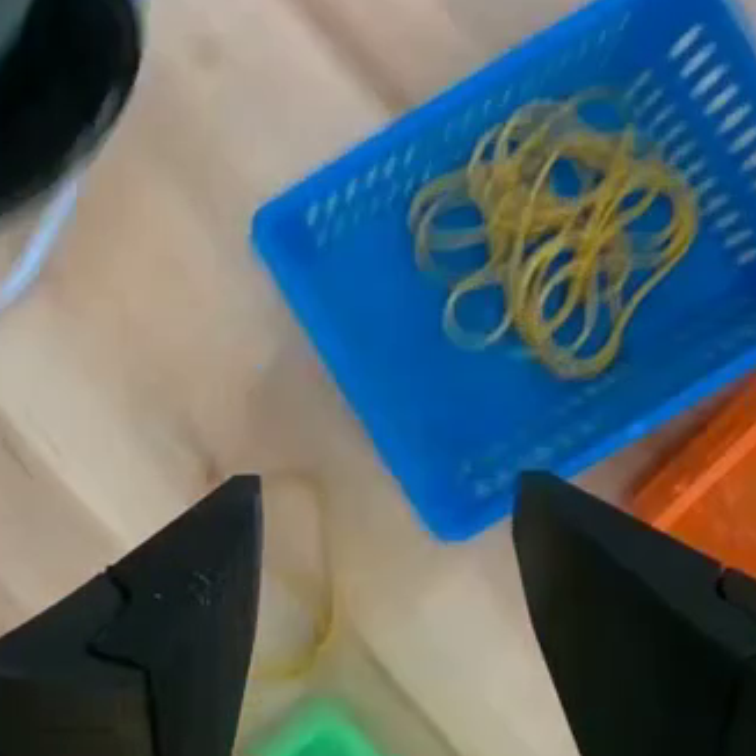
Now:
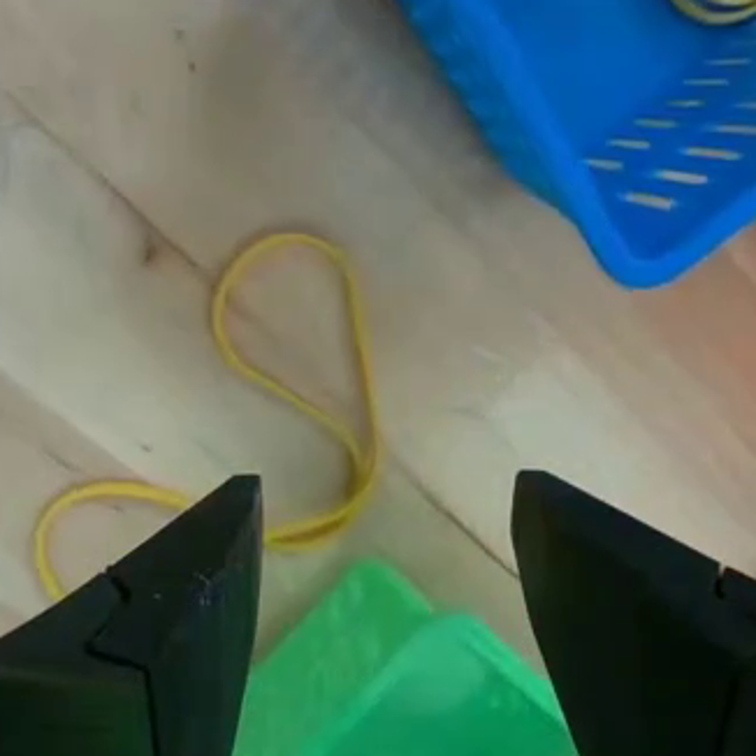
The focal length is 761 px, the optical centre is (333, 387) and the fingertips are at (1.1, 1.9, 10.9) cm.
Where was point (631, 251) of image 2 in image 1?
[450, 519]
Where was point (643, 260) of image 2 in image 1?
[456, 525]
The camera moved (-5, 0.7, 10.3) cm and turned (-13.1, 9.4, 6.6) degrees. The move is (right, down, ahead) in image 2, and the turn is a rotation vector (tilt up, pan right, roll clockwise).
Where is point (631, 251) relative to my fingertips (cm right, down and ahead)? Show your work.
Same point in image 1: (450, 519)
Lens distortion: small
Corrected for the turn = (450, 519) rotated by (13.1, -9.4, -6.6) degrees = (327, 336)
Parallax in x = 327 - 631 = -304 px
Pixels from centre = 327 - 333 = -6 px
Depth = (focal length × move right - pixels from centre × move ahead) / parallax = (761 × (-5) - (-6) × 10.3) / (-304) = (-3805 - (-61.8)) / (-304) = -3743.2 / (-304) = 12.3 cm
Right of the camera = (x - centre x) × depth / focal length = (631 - 333) × 12.3 / 761 = 4.8 cm
Down from the camera = (y - centre y) × depth / focal length = (251 - 387) × 12.3 / 761 = -2.2 cm
Offset = (right, down, depth) - fingertips = (4.8, -2.2, 12.3) - (1.1, 1.9, 10.9) = (3.7, -4.1, 1.4) cm
If I closed now, would that point be between the fingertips? no
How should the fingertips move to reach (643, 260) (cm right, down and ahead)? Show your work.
Same point in image 1: (456, 525)
Lens distortion: small
Corrected for the turn = (456, 525) rotated by (13.1, -9.4, -6.6) degrees = (334, 341)
Parallax in x = 334 - 643 = -309 px
Pixels from centre = 334 - 333 = 1 px
Depth = (focal length × move right - pixels from centre × move ahead) / parallax = (761 × (-5) - 1 × 10.3) / (-309) = (-3805 - 10.3) / (-309) = -3815.3 / (-309) = 12.3 cm
Right of the camera = (x - centre x) × depth / focal length = (643 - 333) × 12.3 / 761 = 5.0 cm
Down from the camera = (y - centre y) × depth / focal length = (260 - 387) × 12.3 / 761 = -2.1 cm
Offset = (right, down, depth) - fingertips = (5.0, -2.1, 12.3) - (1.1, 1.9, 10.9) = (3.9, -4.0, 1.4) cm
If I closed now, would that point be between the fingertips? no
